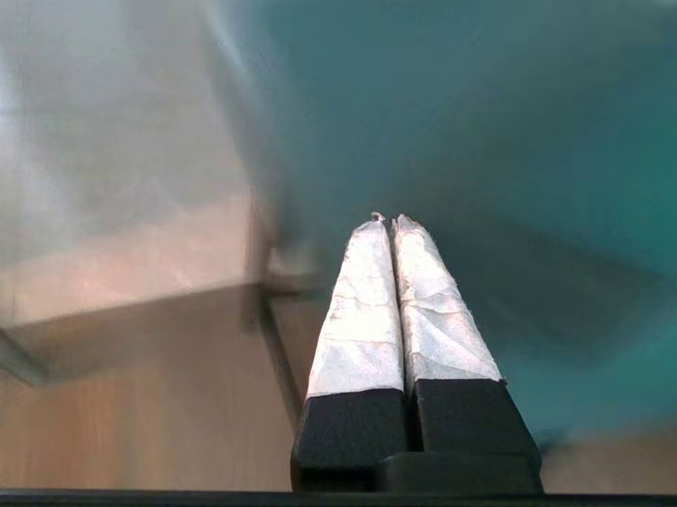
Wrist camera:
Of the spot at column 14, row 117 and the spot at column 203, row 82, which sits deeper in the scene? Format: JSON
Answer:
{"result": "spot at column 203, row 82"}
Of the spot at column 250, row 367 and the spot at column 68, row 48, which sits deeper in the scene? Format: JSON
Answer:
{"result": "spot at column 68, row 48"}
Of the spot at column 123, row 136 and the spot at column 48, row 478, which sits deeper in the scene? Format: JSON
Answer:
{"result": "spot at column 123, row 136"}
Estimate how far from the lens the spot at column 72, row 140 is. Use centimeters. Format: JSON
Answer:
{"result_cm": 108.4}
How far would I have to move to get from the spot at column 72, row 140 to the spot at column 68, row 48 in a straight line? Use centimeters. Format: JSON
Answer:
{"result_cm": 39.8}
